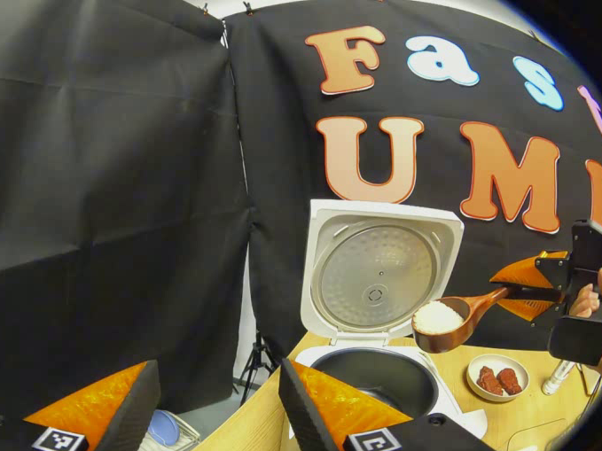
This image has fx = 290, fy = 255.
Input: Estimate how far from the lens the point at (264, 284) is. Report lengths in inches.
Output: 42.8
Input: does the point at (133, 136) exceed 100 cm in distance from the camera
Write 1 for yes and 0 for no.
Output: 0
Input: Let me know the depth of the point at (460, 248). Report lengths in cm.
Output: 73.7
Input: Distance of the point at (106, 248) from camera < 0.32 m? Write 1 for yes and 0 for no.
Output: 0
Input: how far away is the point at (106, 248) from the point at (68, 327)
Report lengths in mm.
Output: 201
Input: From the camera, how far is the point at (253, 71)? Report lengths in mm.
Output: 953
